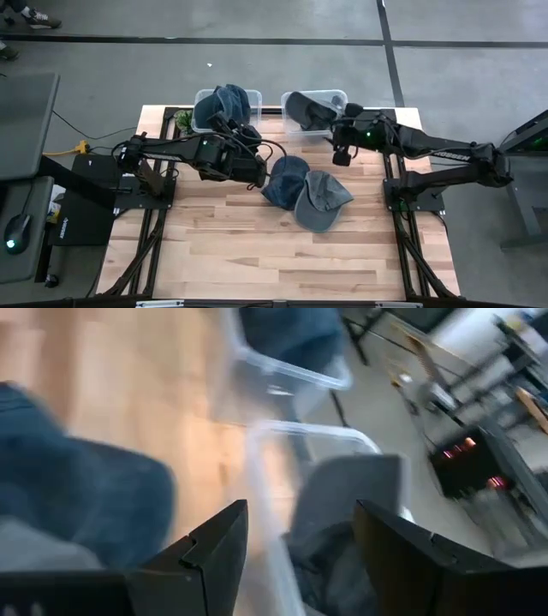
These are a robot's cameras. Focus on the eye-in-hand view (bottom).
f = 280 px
Q: By how much, and which way, is the grey hat seen at [343, 505] off to the side of the gripper?
[A] left 6.5 cm [B] right 6.5 cm
A: B
Q: Work out how far the grey hat seen at [343, 505] is from the camera's viewpoint.
[A] 23.1 cm [B] 32.8 cm [C] 16.3 cm
A: B
